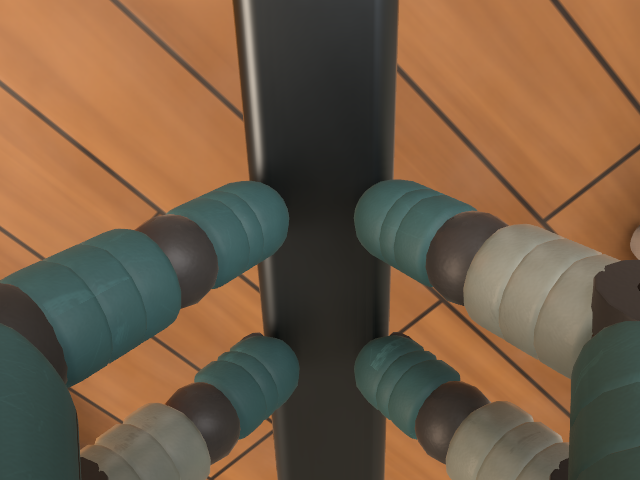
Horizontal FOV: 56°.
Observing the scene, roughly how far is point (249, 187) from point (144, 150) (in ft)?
0.550

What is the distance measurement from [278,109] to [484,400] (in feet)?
0.222

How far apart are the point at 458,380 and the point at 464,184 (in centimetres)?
16.0

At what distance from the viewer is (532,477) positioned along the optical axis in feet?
0.317

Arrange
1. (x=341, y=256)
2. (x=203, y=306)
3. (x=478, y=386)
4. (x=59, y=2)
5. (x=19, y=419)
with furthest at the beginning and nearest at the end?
(x=478, y=386), (x=203, y=306), (x=59, y=2), (x=341, y=256), (x=19, y=419)

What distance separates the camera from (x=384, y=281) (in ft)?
0.431

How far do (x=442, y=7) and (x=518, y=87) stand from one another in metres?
0.046

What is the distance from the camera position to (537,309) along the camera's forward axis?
82 mm

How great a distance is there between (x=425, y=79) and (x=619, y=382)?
0.201 metres

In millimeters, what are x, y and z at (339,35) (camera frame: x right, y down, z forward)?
(3, -36, 105)

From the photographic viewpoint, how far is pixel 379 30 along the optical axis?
0.105m

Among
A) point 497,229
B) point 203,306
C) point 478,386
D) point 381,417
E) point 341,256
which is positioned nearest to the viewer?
point 497,229

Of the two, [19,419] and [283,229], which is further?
[283,229]

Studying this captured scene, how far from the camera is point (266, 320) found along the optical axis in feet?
0.450

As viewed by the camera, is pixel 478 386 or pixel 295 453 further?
pixel 478 386

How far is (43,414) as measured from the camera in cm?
6.1

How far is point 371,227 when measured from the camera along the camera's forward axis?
108mm

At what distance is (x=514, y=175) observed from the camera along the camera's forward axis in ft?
0.870

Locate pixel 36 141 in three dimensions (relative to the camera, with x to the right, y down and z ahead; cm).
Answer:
(-12.3, -4.3, 26.0)

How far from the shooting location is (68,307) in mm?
79

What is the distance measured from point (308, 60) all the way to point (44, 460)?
7.8 centimetres

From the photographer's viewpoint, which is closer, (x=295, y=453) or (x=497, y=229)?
(x=497, y=229)

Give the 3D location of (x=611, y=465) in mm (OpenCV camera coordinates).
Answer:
(26, 20, 54)
